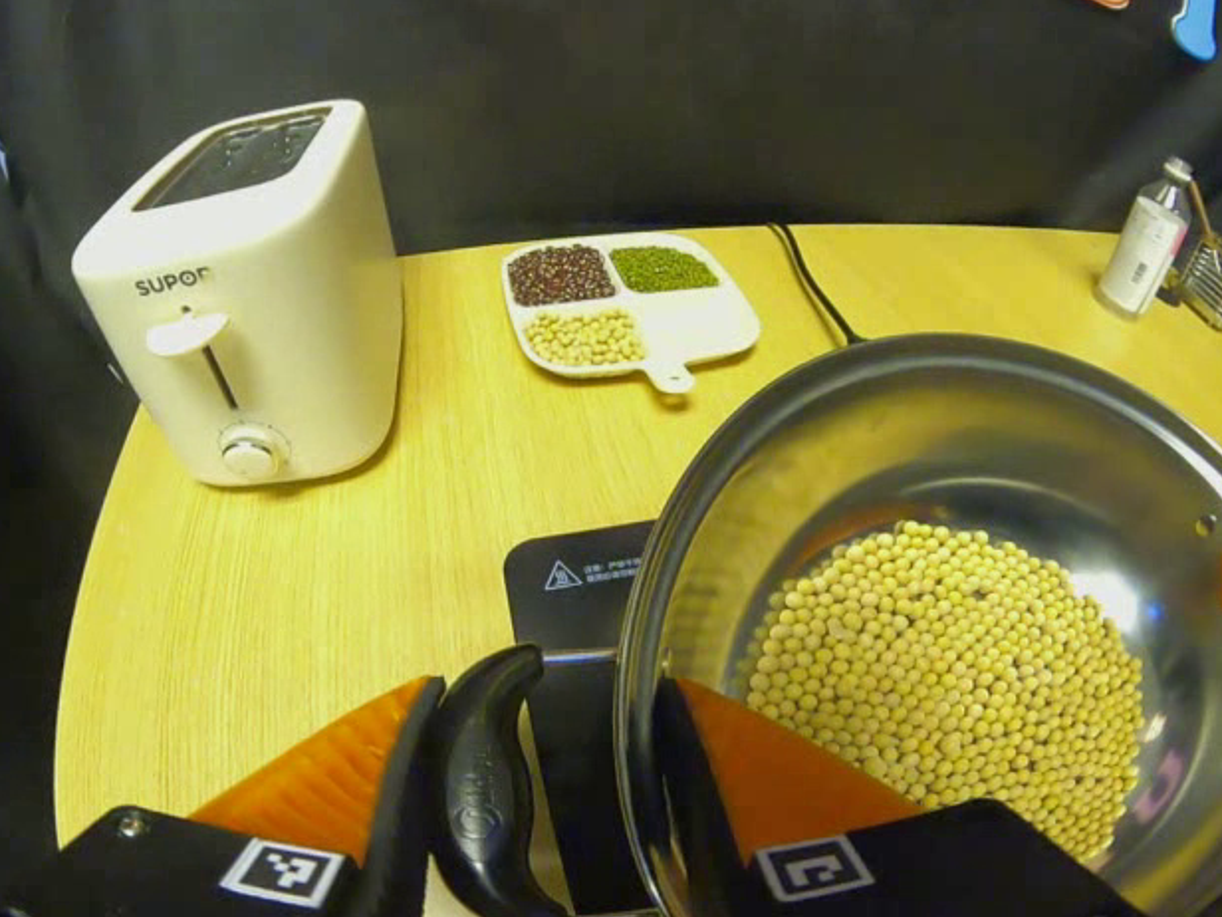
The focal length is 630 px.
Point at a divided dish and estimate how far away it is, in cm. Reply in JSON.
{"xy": [709, 326], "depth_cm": 38.2}
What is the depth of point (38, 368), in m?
0.45
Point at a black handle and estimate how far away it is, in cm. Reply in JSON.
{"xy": [481, 786], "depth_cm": 10.6}
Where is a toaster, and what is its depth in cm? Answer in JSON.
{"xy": [246, 290], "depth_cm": 22.5}
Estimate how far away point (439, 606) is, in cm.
25.7
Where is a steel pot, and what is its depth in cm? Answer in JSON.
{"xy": [967, 489], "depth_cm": 20.9}
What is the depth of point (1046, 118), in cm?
40.0
